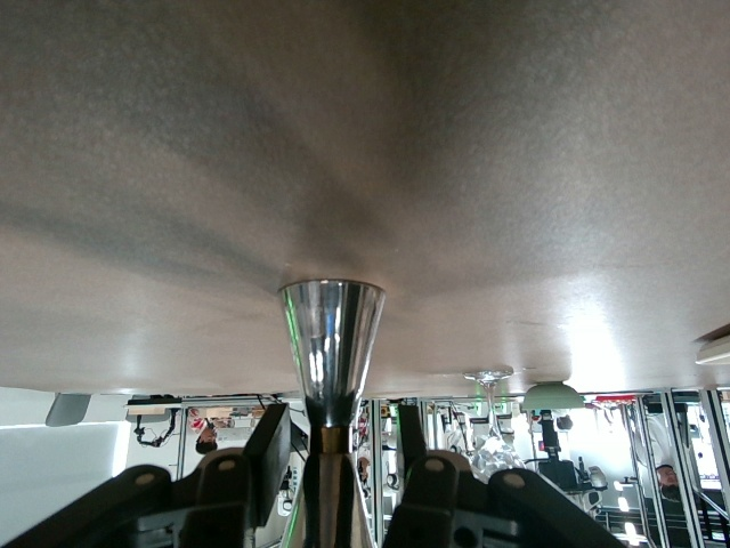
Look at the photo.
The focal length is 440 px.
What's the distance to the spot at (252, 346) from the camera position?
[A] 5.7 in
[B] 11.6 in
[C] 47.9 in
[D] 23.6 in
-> [B] 11.6 in
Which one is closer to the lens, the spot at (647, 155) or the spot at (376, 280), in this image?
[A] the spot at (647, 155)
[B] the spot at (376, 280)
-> [A] the spot at (647, 155)
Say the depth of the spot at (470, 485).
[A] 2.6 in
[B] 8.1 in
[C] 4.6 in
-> [C] 4.6 in
